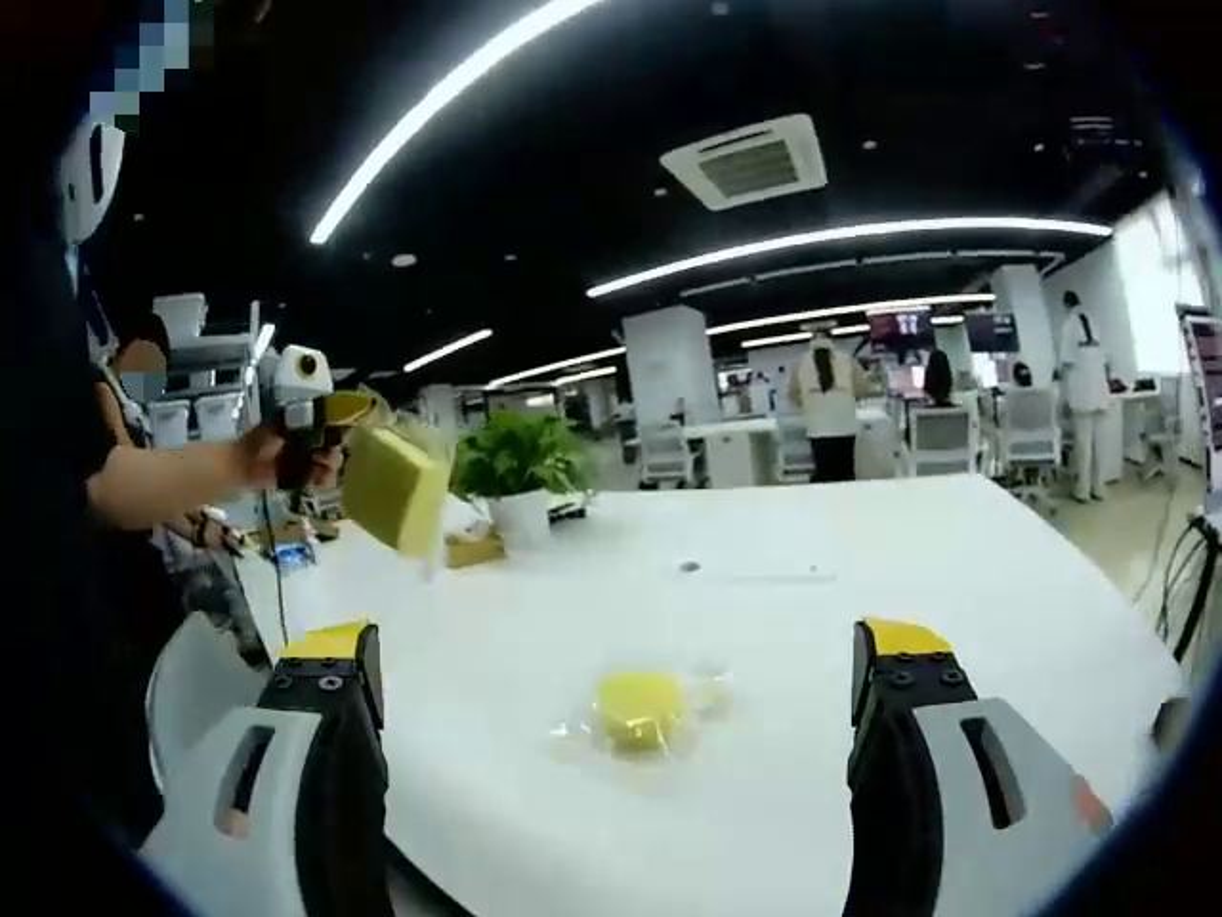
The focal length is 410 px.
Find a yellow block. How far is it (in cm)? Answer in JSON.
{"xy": [638, 702], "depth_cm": 29.3}
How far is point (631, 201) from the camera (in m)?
2.777
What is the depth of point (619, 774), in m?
0.245
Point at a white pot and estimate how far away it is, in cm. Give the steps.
Position in the image: (520, 516)
Opposite edges: (494, 527), (547, 517)
Apparent size = √((547 − 494)² + (527 − 517)²) = 54 px
Real size ≈ 12.6 cm
Depth = focal length × real size / apparent size = 410 × 12.6 / 54 = 95.7 cm
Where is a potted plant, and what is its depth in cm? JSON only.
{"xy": [524, 457], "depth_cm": 88.3}
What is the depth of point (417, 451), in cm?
25.5
